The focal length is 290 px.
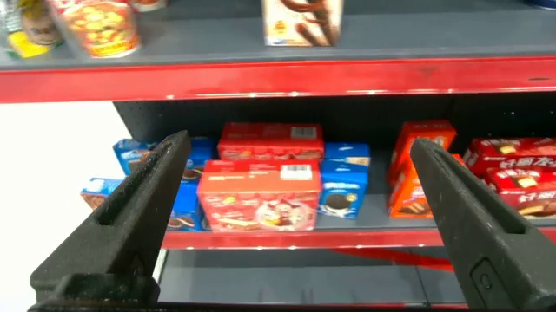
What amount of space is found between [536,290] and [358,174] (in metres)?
0.515

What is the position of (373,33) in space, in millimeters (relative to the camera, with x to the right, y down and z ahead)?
(128, -166, 372)

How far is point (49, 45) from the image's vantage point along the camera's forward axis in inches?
15.01

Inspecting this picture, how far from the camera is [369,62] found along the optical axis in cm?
32.7

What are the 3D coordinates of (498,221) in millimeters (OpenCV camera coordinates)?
(65, 18, 84)

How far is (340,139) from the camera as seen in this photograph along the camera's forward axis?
0.813 meters

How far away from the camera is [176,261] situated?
100.8 cm

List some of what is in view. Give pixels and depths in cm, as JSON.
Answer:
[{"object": "red box", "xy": [259, 195], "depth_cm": 53.0}]

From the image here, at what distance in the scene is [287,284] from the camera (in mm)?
931

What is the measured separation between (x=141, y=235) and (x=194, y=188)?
1.759 ft

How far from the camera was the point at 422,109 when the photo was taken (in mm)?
740

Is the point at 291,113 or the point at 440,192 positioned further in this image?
the point at 291,113

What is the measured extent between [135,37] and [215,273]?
81.5 cm

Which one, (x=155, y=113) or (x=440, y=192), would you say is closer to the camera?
(x=440, y=192)

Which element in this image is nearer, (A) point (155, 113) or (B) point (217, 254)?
(A) point (155, 113)

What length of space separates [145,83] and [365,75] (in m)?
0.264

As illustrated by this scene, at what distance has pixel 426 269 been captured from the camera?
94.7cm

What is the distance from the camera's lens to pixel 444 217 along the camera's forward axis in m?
0.102
